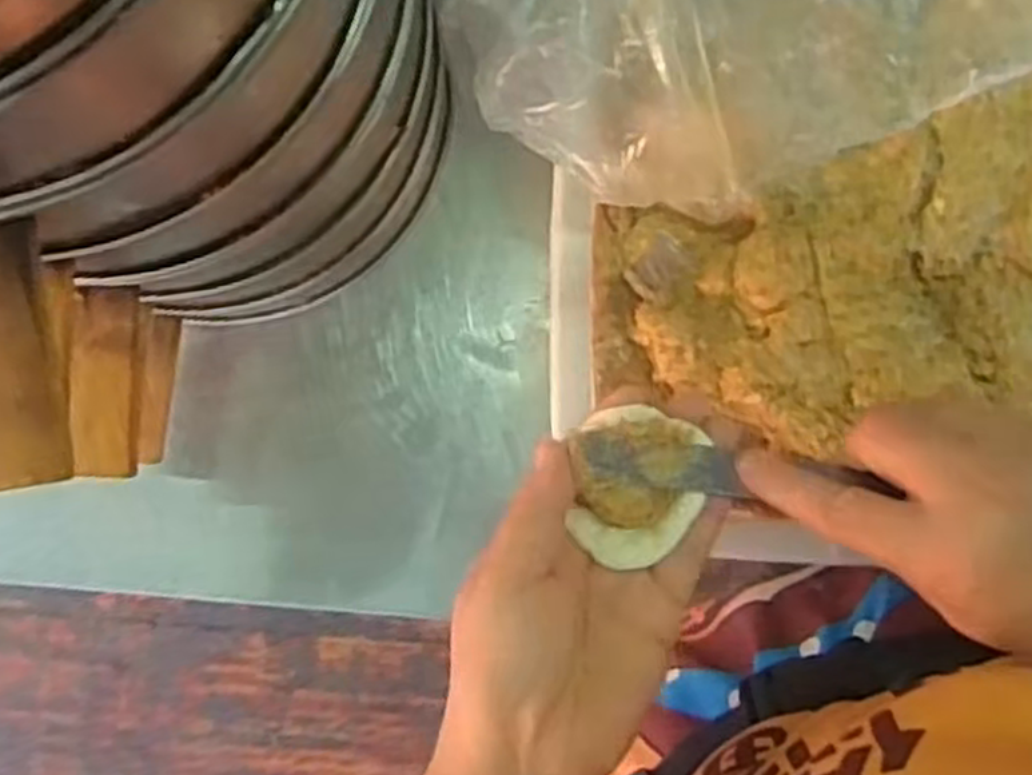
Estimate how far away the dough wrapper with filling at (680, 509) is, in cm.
38.1
